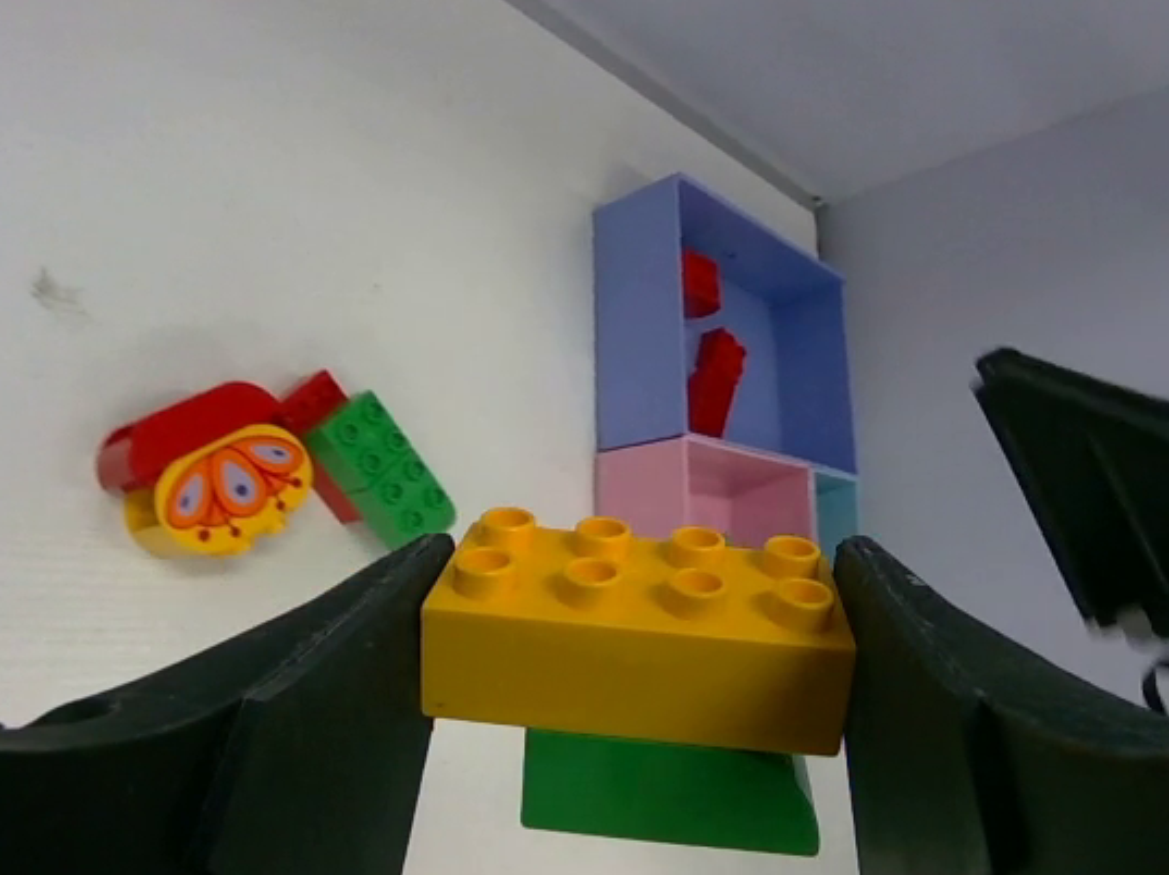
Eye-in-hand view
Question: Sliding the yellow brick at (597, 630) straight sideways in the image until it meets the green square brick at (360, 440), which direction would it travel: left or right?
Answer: left

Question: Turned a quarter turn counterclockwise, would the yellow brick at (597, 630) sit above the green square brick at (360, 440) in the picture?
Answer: yes

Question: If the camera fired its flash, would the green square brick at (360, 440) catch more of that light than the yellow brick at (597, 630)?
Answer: no

